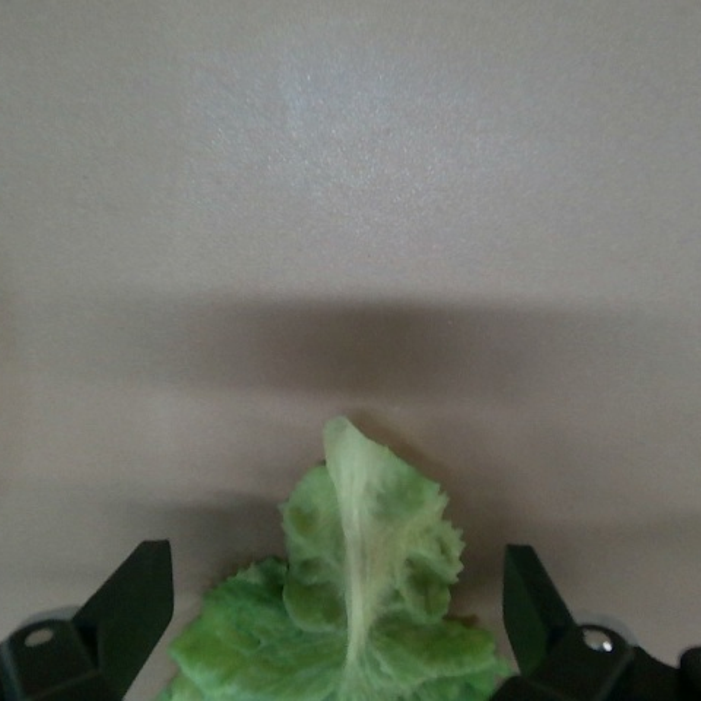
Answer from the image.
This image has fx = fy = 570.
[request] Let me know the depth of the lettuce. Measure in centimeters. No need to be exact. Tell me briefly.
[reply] I'd estimate 19 cm.
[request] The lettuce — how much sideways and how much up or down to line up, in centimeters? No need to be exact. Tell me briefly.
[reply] 0 cm to the left and 3 cm down.
